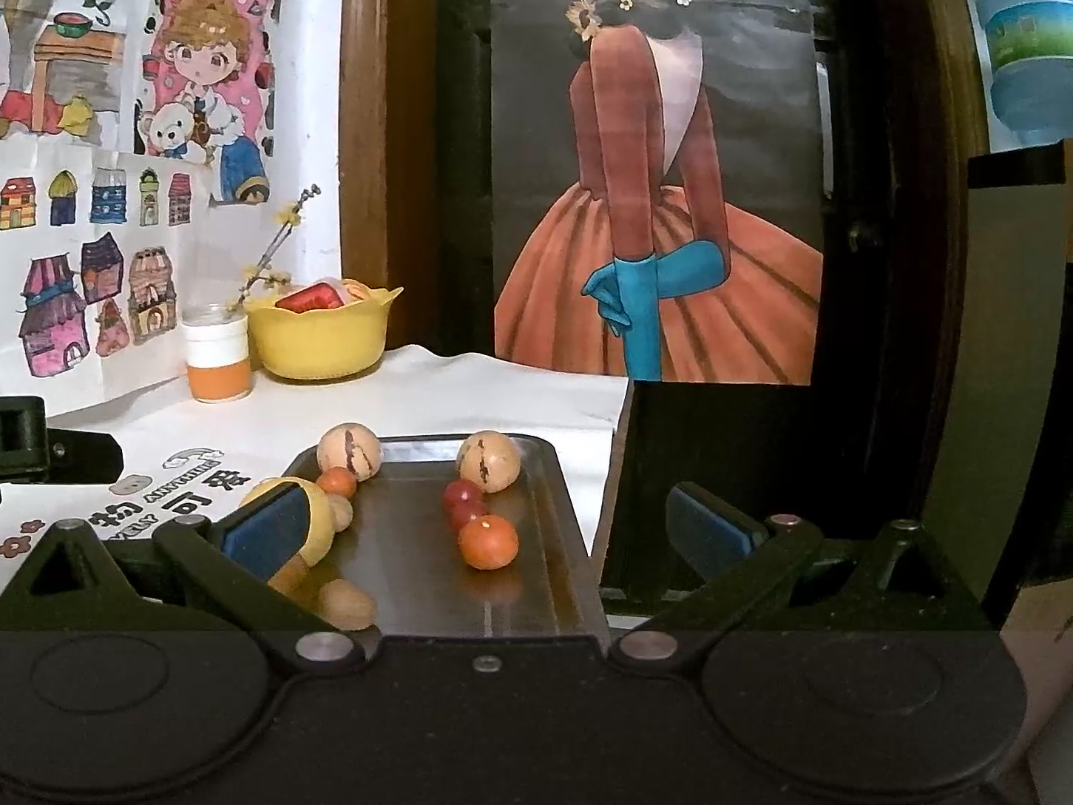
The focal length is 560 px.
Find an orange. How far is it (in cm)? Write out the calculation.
Position in the image: (487, 541)
Edge pixels: (460, 552), (517, 533)
Size in the image = √((517 − 460)² + (552 − 533)²) = 60 px
Physical size ≈ 3.2 cm
Distance from the camera = focal length × physical size ÷ size in the image = 560 × 3.2 ÷ 60 = 29.9 cm
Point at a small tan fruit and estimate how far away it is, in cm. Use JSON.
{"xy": [349, 604], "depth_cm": 23.2}
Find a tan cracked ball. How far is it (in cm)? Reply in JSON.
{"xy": [349, 449], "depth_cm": 38.8}
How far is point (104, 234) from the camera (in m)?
0.451
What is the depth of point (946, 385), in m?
0.566
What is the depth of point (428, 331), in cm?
95.6
